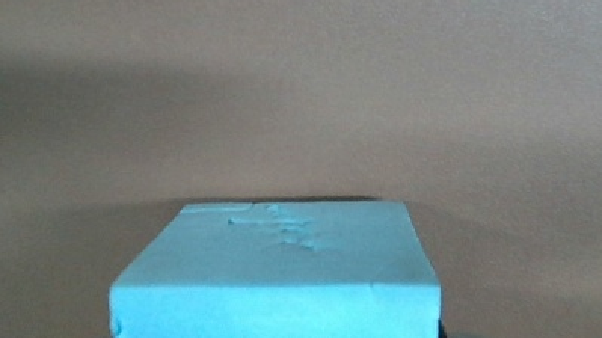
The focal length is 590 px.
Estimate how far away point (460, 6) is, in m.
0.168
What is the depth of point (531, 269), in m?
0.178
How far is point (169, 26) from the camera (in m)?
0.169
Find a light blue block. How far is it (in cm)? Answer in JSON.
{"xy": [290, 313], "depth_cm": 10.5}
